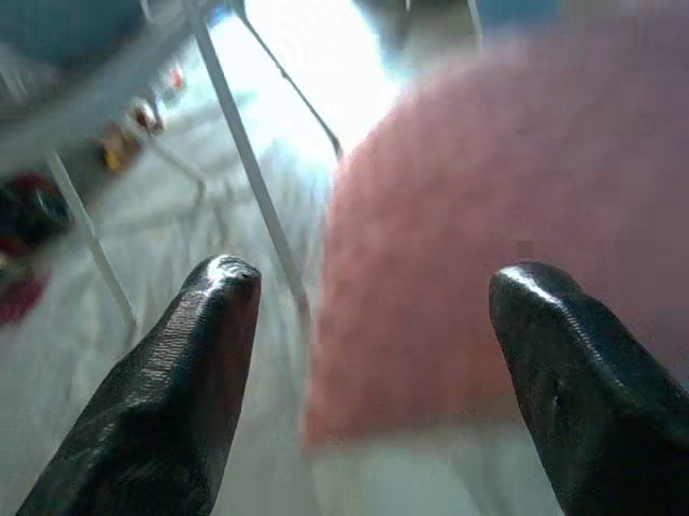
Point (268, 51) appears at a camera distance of 30.2 inches.
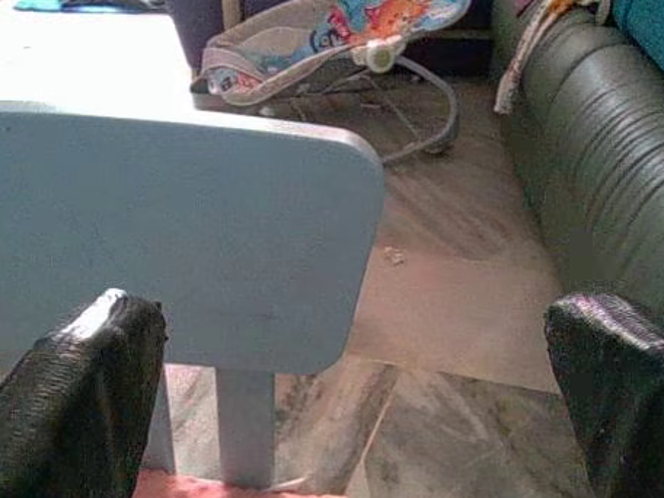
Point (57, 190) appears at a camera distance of 14.6 inches.
